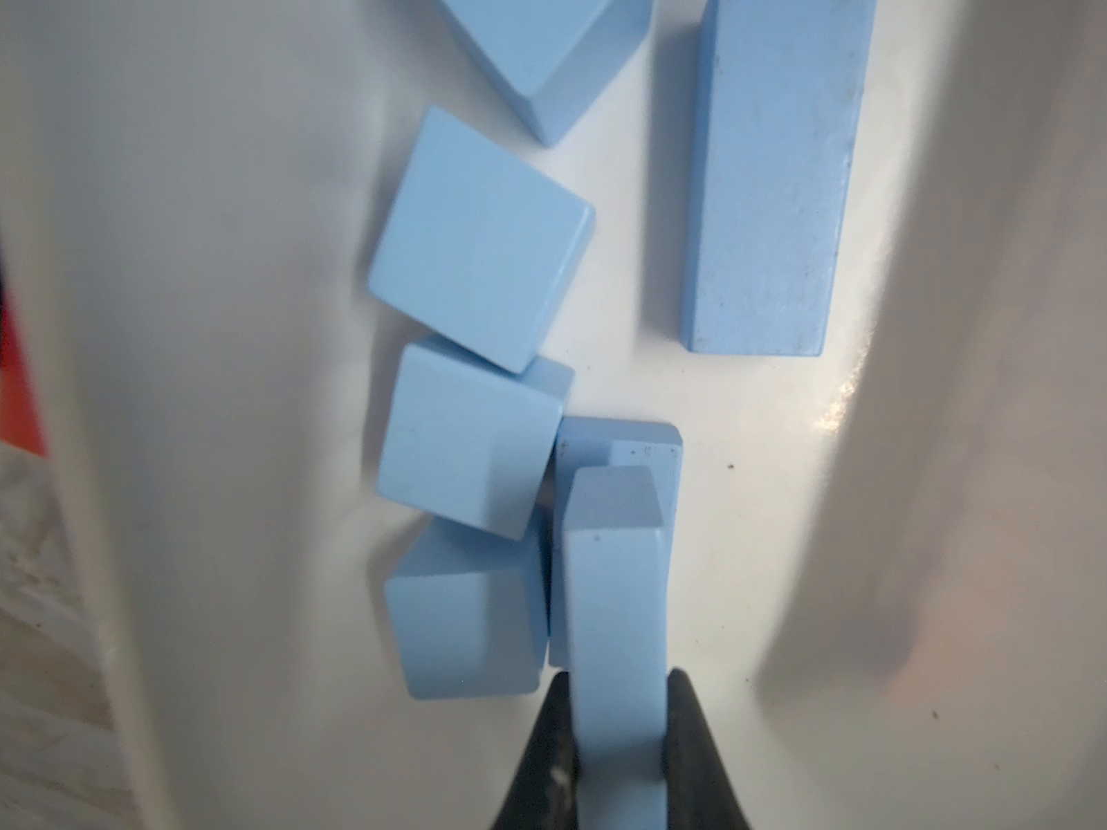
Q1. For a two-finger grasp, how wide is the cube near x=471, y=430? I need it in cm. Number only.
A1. 3.0

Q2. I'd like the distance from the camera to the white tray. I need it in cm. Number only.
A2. 11.2

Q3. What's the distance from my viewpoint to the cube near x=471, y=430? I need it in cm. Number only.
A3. 8.7

